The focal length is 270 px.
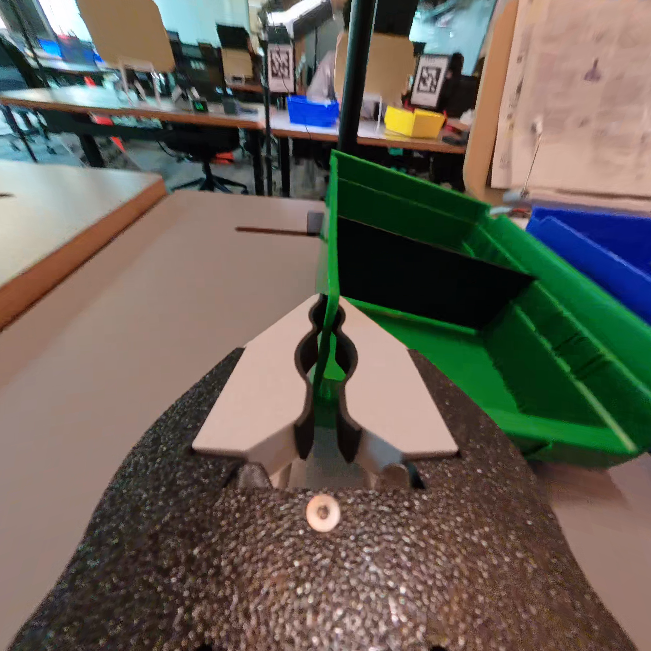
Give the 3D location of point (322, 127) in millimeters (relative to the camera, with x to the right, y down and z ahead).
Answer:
(-14, -1082, 1492)

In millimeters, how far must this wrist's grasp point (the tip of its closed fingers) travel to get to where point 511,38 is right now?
448

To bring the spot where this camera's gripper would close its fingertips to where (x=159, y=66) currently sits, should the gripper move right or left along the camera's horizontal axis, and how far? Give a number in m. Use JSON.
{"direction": "left", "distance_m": 0.784}

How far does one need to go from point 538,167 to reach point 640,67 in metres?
0.166

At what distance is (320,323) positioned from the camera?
12.5 centimetres

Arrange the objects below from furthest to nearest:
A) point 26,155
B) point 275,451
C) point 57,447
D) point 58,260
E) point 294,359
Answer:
point 26,155 > point 58,260 > point 57,447 > point 294,359 > point 275,451

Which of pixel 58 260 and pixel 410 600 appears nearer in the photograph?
pixel 410 600

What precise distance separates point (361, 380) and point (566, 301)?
0.231 metres

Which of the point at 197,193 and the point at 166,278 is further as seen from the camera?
the point at 197,193

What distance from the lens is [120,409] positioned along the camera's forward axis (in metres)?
0.205

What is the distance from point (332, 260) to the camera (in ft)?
0.469

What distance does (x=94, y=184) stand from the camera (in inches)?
18.48

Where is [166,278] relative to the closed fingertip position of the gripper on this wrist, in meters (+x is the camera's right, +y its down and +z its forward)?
(-0.194, -0.043, 0.180)

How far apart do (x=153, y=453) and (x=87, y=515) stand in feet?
0.511

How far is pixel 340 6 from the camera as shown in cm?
118.1

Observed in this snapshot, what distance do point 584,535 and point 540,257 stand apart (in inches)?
8.31

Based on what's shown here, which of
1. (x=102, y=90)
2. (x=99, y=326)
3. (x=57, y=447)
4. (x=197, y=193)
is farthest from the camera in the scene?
(x=102, y=90)

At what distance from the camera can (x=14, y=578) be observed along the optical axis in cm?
13.6

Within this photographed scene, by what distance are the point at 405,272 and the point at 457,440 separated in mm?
198

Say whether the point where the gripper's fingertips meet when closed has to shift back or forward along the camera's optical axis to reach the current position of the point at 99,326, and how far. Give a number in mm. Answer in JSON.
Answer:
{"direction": "forward", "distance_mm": 112}

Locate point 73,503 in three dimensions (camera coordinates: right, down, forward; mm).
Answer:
(-147, 104, 160)

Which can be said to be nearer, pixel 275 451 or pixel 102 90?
pixel 275 451

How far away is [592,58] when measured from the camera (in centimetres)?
34.4

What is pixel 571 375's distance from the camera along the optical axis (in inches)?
7.91

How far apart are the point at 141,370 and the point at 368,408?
23.1 cm

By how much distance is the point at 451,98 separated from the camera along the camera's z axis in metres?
2.174

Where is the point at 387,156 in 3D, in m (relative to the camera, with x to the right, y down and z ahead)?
(0.353, -0.960, 1.551)
